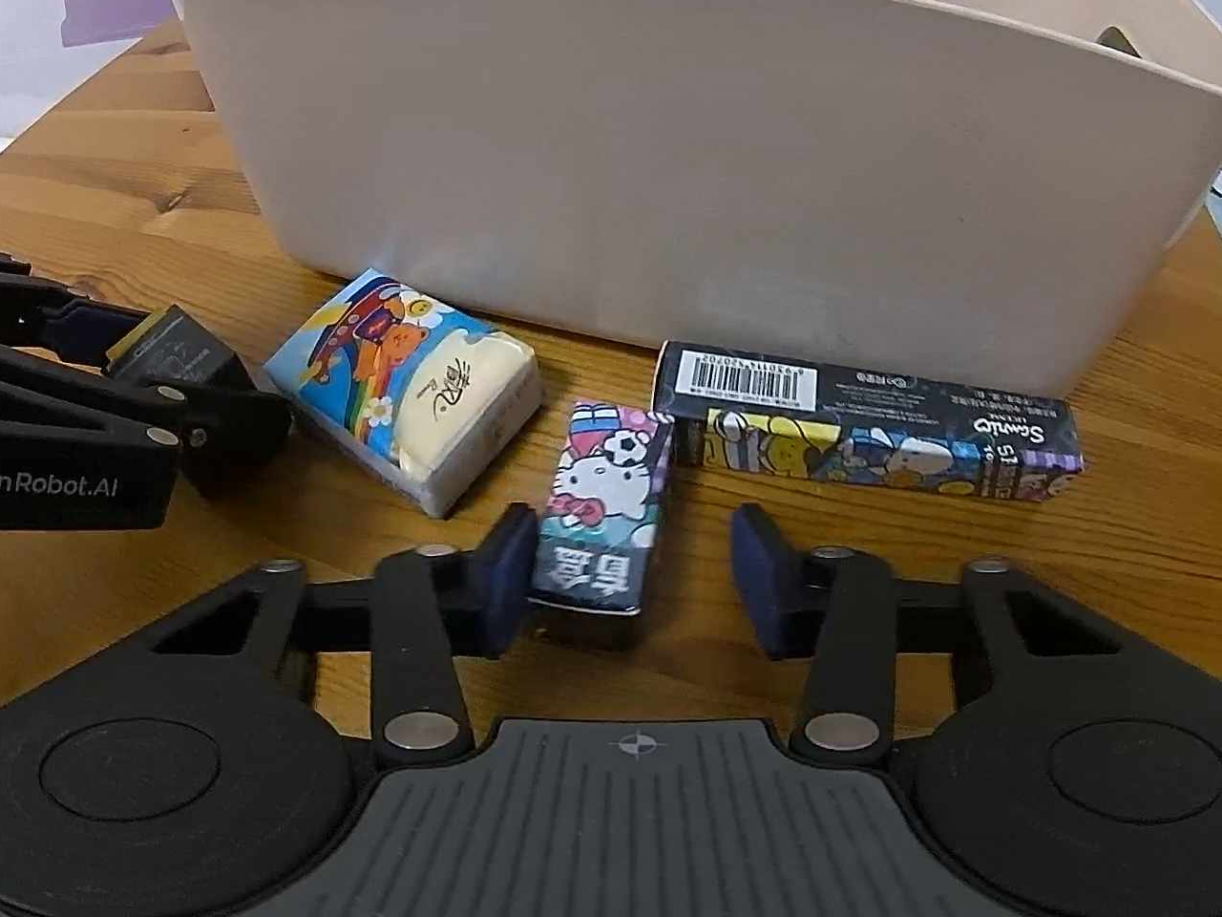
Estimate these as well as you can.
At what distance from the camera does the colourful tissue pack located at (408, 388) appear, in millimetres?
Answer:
173
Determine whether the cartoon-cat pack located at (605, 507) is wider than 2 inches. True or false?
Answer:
false
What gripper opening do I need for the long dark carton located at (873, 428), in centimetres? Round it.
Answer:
3
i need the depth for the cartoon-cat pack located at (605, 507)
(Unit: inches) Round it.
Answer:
6
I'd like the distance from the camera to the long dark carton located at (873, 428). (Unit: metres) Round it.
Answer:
0.16
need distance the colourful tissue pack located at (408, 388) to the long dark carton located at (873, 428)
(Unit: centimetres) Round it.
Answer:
11
